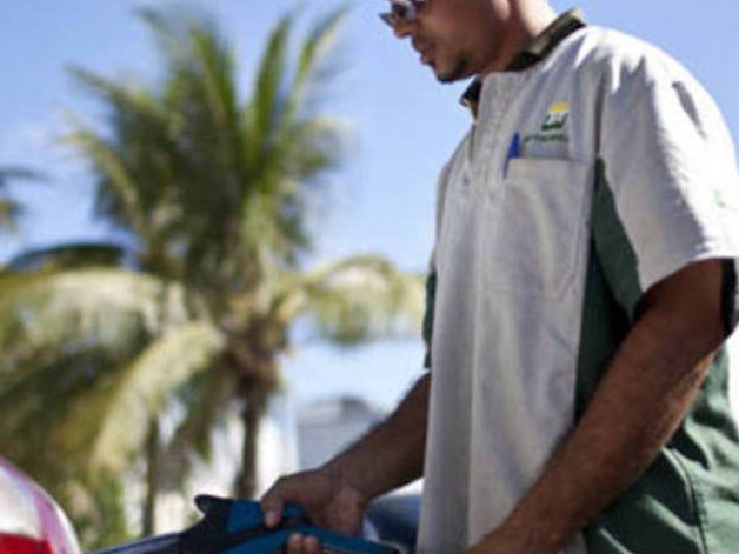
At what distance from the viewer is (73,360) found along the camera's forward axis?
1837 cm

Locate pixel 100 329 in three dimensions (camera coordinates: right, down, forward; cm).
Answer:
(-303, 60, 1806)

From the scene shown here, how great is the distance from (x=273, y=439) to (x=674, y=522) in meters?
19.0

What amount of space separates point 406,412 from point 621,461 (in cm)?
67

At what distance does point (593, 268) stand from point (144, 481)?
56.6ft

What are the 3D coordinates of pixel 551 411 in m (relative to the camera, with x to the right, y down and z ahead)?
(0.24, 0.17, 2.10)

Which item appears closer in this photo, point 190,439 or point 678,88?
point 678,88

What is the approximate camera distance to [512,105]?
2.27 m

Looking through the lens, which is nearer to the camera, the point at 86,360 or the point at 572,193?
the point at 572,193

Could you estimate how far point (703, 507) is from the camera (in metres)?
2.03

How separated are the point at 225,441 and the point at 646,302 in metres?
17.6

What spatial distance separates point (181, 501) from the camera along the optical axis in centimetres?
1948

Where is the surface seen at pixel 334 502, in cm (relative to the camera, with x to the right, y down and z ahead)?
(-6, 36, 256)

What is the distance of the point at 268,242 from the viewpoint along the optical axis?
61.9 feet

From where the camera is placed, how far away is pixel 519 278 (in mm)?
2141

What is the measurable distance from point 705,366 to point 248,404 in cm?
1751

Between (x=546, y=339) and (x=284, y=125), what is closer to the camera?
(x=546, y=339)

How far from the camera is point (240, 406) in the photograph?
19.4 m

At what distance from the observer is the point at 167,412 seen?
18192 millimetres

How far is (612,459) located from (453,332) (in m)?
0.39

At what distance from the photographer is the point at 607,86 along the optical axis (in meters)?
2.12
